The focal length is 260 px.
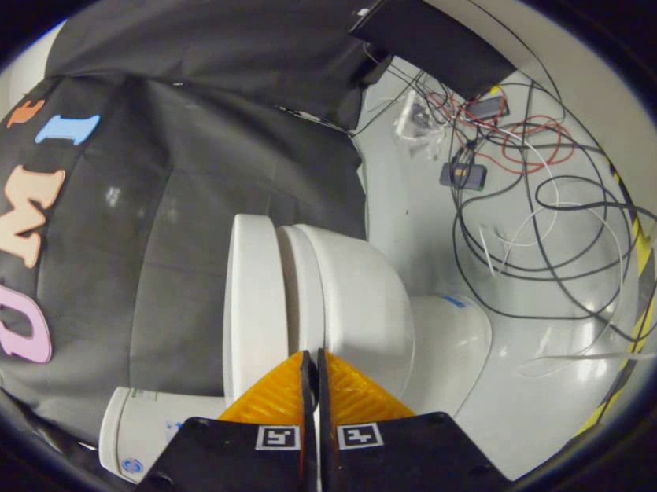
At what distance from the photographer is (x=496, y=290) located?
1.210ft

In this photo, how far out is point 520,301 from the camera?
317mm

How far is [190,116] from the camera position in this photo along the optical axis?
69.4cm

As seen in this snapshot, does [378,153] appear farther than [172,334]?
Yes

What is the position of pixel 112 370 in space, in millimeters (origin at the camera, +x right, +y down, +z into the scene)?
(-583, 383, 426)

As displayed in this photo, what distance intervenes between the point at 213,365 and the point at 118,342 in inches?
11.08

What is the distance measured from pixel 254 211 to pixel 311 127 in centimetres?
48.2

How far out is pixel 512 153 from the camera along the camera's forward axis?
1.116 feet

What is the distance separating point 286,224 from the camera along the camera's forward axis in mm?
774

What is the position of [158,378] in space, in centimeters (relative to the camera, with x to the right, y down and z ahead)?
(-45.1, 40.5, 48.9)

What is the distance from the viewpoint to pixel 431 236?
552 mm

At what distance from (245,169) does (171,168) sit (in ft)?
0.784

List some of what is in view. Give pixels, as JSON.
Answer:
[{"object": "tank", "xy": [140, 435]}, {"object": "bowl", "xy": [360, 308]}, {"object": "glossy white floor", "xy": [513, 402]}, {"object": "seat ring", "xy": [296, 277]}]

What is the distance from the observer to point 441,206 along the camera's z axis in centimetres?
52.9

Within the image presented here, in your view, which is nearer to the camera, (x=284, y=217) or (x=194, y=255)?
(x=194, y=255)

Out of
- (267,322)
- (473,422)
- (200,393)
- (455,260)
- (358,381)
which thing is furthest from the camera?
(200,393)

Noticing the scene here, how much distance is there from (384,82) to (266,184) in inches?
24.89

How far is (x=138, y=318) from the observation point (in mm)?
512
